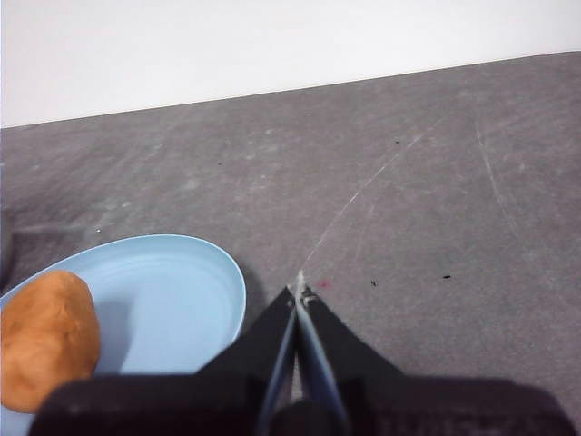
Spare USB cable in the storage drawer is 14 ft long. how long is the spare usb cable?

14 ft

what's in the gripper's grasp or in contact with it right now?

Nothing that I can see

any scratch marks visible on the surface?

Yes, there are a few light scratch lines on it.

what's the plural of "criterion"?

Criteria

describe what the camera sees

A dark gripper points over a scuffed grey tabletop, with a light blue plate holding a lumpy orange-brown object at the lower left.

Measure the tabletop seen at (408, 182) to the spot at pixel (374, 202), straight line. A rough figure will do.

My estimate is 5 cm.

